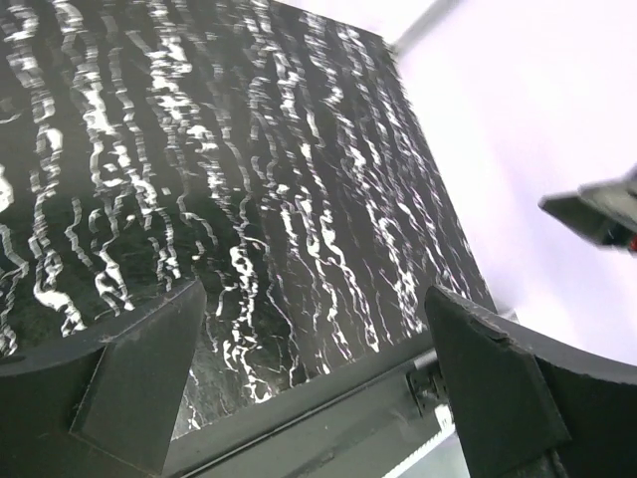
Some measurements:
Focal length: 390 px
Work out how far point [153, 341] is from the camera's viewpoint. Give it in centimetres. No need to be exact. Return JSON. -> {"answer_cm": 11}
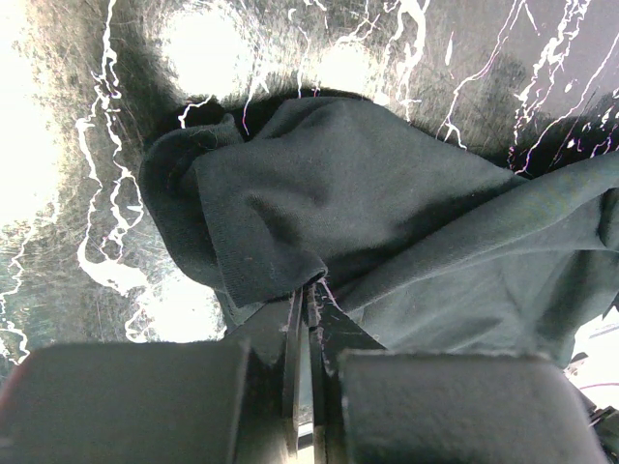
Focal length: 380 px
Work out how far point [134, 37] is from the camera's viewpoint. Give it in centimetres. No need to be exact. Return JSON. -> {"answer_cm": 12}
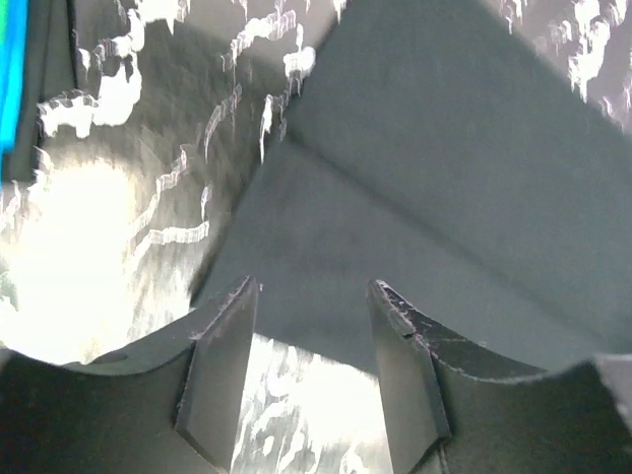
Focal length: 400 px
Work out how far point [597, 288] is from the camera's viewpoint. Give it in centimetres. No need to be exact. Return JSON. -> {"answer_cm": 34}
